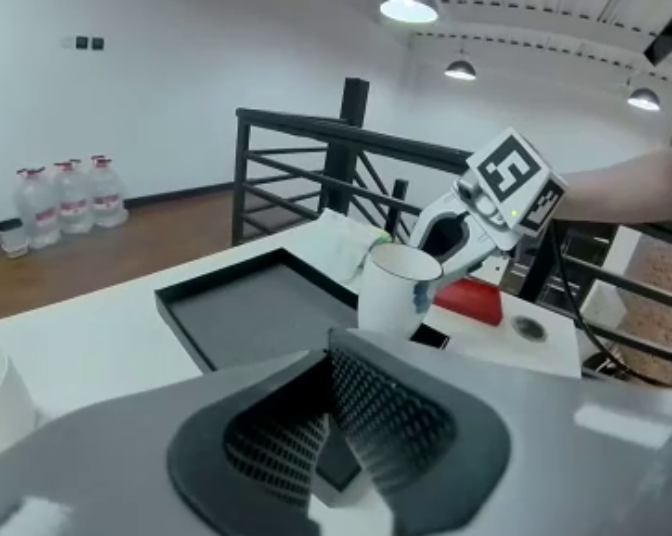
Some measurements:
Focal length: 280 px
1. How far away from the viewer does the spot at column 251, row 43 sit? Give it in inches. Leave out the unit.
74.9
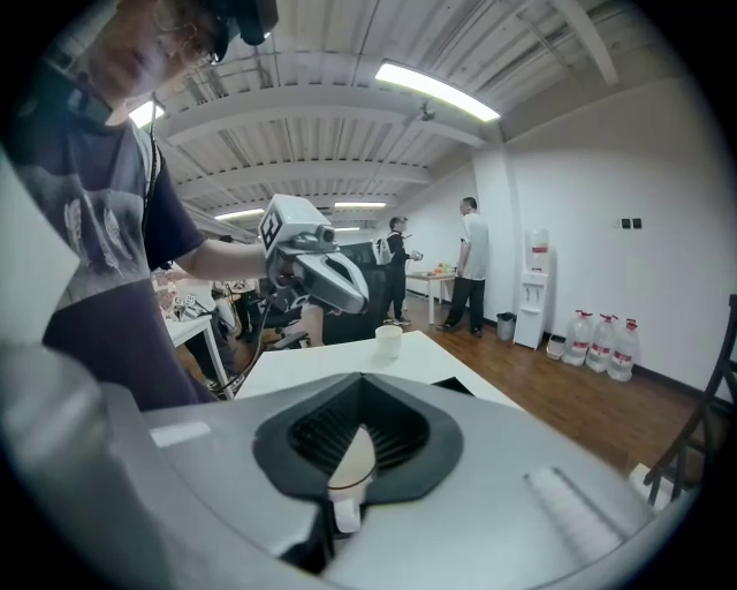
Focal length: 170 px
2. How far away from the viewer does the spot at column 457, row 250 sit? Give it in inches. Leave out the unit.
105.1
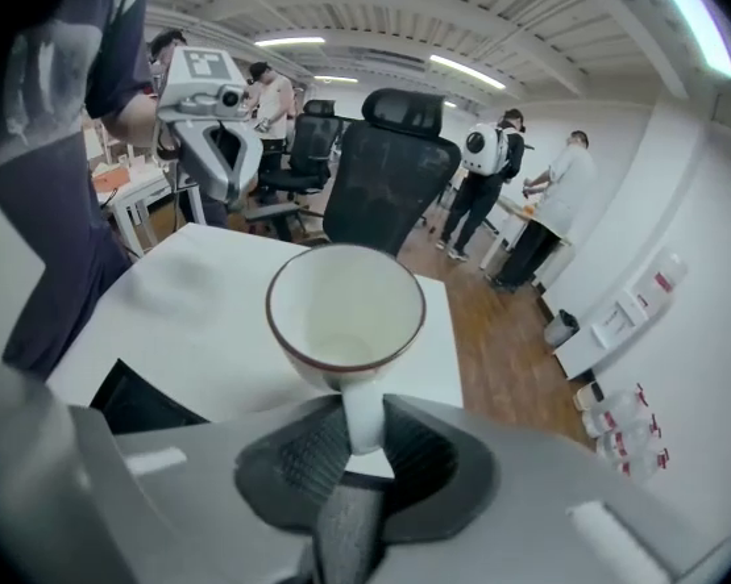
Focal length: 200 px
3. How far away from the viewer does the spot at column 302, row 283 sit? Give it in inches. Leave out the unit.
4.9
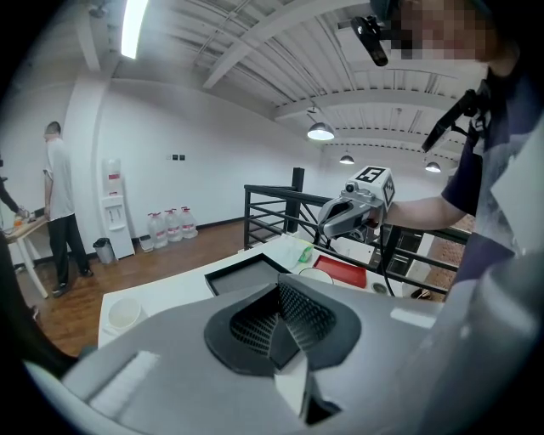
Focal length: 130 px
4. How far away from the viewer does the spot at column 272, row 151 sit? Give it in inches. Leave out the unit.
111.9
